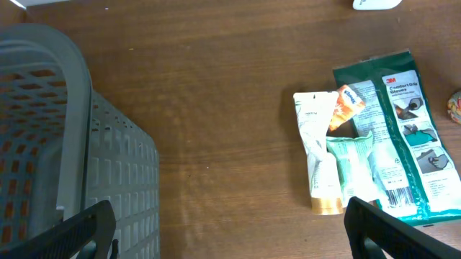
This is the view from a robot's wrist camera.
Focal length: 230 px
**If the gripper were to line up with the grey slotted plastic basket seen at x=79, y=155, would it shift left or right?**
left

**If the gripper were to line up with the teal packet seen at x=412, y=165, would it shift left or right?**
right

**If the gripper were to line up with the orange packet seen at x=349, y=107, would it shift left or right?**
right

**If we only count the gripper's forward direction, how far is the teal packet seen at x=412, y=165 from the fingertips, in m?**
around 0.253 m

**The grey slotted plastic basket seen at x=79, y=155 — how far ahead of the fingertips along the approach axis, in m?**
around 0.070 m

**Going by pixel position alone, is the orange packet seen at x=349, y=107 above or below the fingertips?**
above

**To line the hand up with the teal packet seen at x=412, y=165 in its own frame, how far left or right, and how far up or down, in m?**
right by 0.304 m, then down by 0.152 m

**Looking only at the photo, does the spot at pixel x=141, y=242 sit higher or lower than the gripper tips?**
lower

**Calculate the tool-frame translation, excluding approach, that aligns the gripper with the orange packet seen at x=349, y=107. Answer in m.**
right by 0.208 m, then down by 0.073 m

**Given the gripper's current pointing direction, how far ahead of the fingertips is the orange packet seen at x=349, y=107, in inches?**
around 12.4 in

